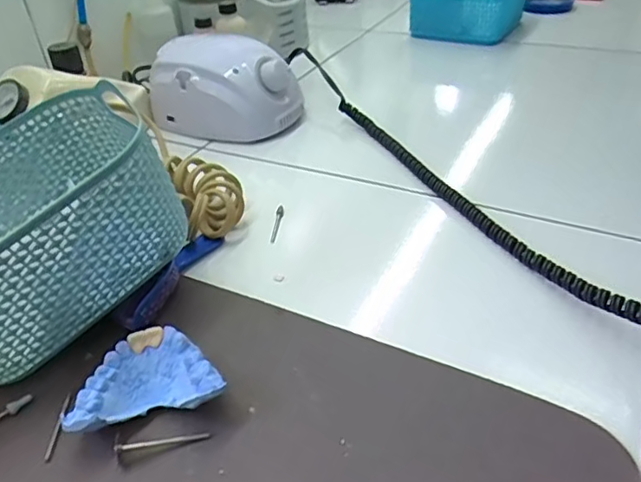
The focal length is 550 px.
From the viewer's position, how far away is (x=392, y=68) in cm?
94.3

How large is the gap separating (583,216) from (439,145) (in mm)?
432

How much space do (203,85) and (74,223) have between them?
0.281 metres

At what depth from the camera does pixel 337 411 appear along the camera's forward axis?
0.928ft

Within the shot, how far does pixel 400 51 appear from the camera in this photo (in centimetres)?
85.6

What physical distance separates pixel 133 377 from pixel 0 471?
0.073 m

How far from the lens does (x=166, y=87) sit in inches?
21.40

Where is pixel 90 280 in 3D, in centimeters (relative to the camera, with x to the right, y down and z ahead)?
(-12.5, 2.1, 30.0)

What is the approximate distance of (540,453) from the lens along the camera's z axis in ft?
0.853

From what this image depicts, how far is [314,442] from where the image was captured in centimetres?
27.1

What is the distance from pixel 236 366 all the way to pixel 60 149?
0.190 m

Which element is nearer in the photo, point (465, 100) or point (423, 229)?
point (423, 229)

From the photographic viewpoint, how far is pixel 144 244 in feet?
1.033

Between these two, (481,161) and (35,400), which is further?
(481,161)

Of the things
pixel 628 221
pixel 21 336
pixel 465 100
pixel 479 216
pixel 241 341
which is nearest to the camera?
pixel 21 336

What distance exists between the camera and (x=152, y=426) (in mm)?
280

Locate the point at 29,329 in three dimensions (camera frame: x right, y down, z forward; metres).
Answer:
(-0.153, 0.046, 0.290)

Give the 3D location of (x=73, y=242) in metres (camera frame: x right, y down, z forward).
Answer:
(-0.127, 0.001, 0.283)

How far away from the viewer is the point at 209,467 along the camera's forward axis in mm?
263

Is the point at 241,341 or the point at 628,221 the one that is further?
the point at 628,221

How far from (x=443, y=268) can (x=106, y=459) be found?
271mm

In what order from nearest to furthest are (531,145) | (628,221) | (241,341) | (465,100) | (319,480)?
1. (319,480)
2. (241,341)
3. (465,100)
4. (531,145)
5. (628,221)

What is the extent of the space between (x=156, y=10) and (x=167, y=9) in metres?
0.014
